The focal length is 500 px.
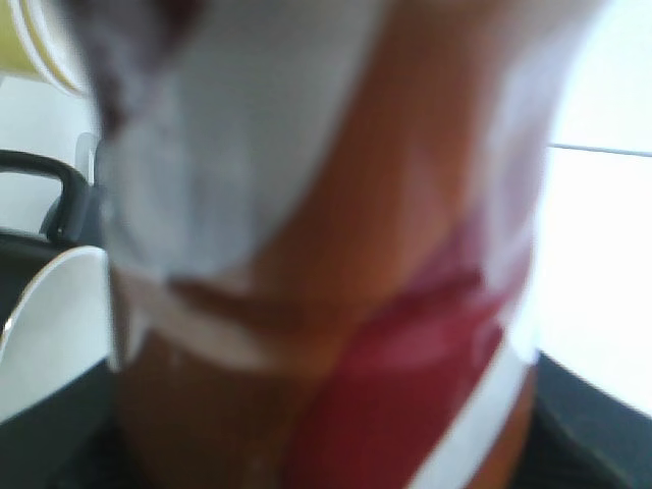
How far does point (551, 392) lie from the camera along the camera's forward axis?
7.7cm

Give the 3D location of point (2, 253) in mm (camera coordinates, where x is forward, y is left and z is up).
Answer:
(146, 94, -8)

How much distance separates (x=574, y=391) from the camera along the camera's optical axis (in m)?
0.077

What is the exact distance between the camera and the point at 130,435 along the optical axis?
6.7 centimetres

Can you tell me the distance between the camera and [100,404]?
0.245ft

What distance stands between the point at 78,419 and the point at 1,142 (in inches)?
7.39

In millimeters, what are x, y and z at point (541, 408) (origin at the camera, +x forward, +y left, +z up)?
(73, -31, -26)

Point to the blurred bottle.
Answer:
[336, 265]

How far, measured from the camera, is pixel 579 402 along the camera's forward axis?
7.4cm

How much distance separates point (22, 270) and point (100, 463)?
101 millimetres

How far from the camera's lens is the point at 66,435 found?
2.60 inches

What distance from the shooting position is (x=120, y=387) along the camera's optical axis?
0.079m

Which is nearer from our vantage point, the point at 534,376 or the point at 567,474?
the point at 567,474

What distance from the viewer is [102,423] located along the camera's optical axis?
2.73 inches

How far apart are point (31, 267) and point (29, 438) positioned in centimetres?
9.2
